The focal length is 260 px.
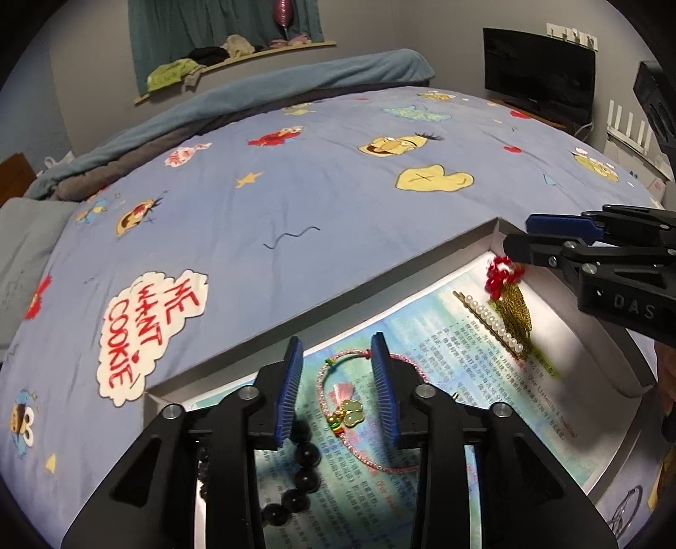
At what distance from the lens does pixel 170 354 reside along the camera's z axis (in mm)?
177

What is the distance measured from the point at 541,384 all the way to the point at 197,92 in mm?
2218

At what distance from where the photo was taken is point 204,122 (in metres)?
0.704

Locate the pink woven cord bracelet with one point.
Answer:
(355, 407)

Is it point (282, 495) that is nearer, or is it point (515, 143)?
point (282, 495)

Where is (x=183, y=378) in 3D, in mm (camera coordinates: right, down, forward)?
(-99, 64, 137)

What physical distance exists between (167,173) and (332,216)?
0.499 m

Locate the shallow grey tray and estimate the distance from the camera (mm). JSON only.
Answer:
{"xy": [380, 274], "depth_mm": 157}

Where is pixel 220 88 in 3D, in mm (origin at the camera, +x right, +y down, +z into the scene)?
(-431, -700, 691)

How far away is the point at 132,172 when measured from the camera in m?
0.595

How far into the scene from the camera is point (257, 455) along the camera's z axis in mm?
124

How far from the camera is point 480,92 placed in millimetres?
1168

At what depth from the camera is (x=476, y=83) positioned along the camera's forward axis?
3.790 ft

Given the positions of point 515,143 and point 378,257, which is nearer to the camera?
point 378,257

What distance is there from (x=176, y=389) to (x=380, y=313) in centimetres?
14.9

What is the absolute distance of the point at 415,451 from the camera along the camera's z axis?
115 mm

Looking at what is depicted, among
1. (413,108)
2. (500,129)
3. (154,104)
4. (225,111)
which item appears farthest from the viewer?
(154,104)

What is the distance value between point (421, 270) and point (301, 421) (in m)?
0.123

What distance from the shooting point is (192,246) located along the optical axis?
0.891 feet
